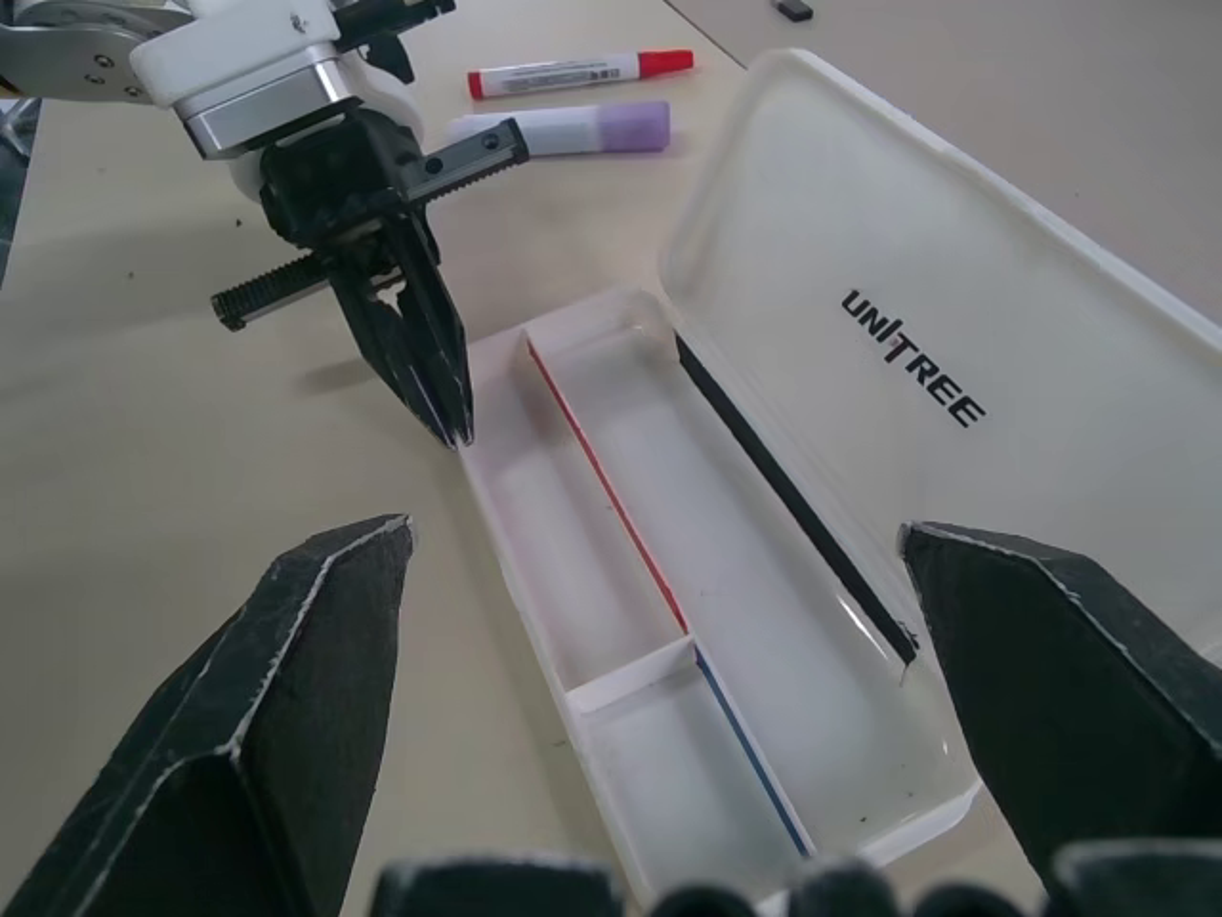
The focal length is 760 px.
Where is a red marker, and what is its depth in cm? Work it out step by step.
Pixel: (617, 67)
Endpoints: (468, 85), (692, 58)
Span in the image = sqrt((692 - 468)^2 + (85 - 58)^2) = 226 px
True span: about 12.5 cm
Distance = focal length * true span / span in the image = 760 * 12.5 / 226 = 42.0 cm
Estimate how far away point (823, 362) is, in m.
0.219
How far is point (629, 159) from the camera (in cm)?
36.3
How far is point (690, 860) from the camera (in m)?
0.166
